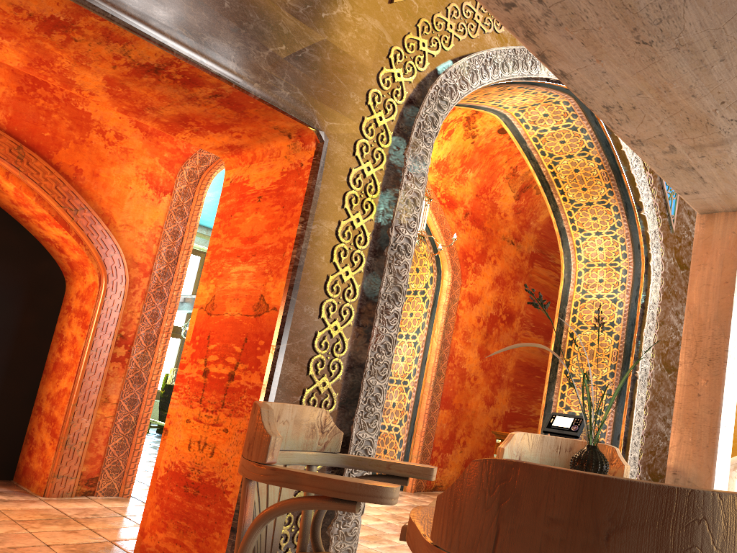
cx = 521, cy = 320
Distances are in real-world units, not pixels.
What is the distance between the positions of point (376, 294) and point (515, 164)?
19.7 ft

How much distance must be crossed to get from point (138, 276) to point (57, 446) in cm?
162

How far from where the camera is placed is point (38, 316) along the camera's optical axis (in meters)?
5.83

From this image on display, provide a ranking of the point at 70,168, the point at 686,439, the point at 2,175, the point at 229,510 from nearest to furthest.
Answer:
the point at 686,439 → the point at 229,510 → the point at 2,175 → the point at 70,168

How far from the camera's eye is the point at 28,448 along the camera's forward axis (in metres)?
5.67

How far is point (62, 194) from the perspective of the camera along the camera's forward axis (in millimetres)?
5260

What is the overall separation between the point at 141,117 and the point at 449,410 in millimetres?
6165

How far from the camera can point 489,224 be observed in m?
9.79

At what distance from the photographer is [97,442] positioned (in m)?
5.56

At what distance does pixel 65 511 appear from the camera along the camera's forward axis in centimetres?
487

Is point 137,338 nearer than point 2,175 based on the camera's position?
No

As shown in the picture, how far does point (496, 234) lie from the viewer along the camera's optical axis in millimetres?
9944

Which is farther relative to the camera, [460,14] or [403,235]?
[460,14]

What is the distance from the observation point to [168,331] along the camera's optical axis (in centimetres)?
592

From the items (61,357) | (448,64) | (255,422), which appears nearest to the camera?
(255,422)

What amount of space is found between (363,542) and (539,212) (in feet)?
21.9

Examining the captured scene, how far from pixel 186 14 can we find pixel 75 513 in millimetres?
4008

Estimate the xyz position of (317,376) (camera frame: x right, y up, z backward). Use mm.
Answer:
(-1180, -333, -3659)

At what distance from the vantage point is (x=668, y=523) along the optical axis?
2.99 feet

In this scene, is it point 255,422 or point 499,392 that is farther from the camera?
point 499,392

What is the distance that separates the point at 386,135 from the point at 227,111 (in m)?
0.95

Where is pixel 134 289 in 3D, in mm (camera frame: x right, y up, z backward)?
(-3592, 287, -5754)

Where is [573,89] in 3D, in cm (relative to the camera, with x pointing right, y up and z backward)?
(20, 86, -229)
